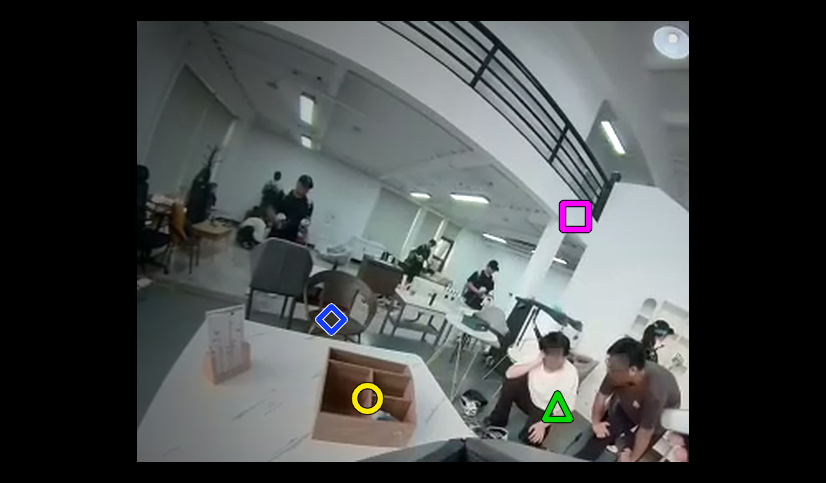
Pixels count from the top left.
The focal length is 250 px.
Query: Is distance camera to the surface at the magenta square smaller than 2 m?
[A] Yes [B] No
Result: B
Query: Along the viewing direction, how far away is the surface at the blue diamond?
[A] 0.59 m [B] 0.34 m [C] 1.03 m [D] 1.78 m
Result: D
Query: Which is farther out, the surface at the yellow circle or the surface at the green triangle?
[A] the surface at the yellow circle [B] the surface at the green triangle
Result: B
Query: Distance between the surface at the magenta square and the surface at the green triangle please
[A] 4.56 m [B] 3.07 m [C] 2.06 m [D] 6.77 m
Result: B
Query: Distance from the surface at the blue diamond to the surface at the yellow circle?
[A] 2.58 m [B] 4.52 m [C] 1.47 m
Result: C
